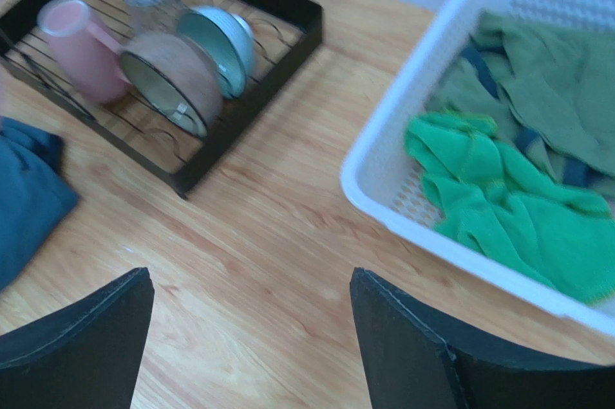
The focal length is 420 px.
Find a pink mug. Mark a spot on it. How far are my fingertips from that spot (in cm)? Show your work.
Where the fingertips would meet: at (250, 277), depth ≈ 14.9 cm
Pink mug: at (78, 48), depth ≈ 48.0 cm
Ahead = object depth - fingertip depth = 48.0 - 14.9 = 33.1 cm
Right of the fingertips ≈ -20.2 cm
Down from the fingertips ≈ -22.9 cm
Distance = sqrt(ahead^2 + right^2 + down^2) = sqrt(33.1^2 + (-20.2)^2 + (-22.9)^2) = 45.0 cm
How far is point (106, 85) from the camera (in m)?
0.530
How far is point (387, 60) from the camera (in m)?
0.539
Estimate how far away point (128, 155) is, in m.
0.506
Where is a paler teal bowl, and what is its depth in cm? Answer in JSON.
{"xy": [221, 36], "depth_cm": 46.3}
